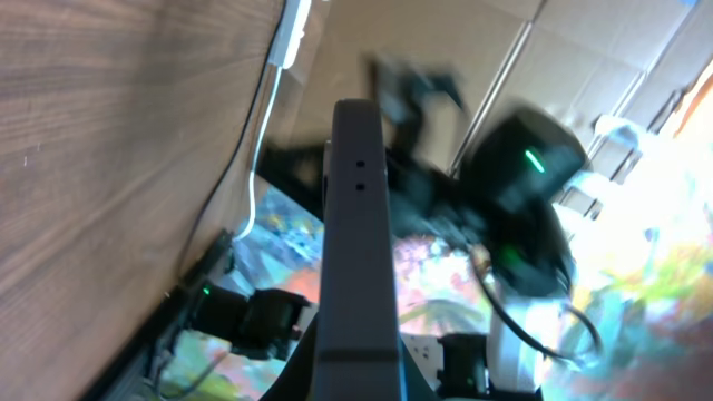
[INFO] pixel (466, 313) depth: 119.4 centimeters
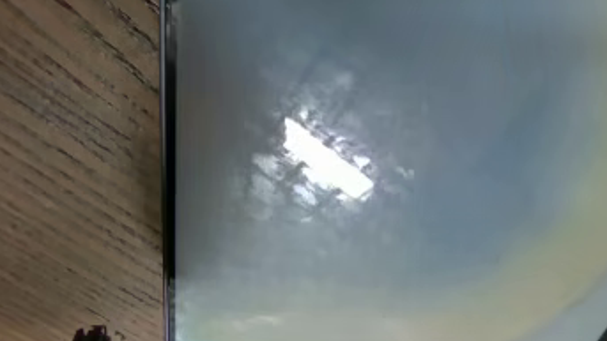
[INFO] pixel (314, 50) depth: 8.2 centimeters
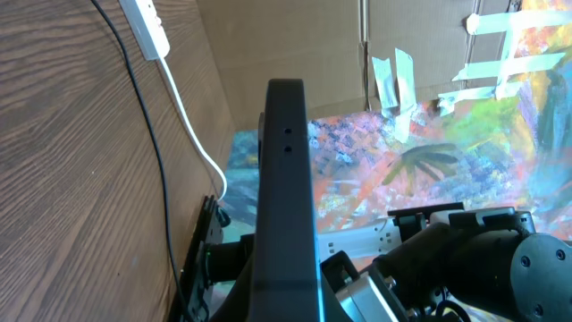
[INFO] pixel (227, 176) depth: 110.4 centimeters
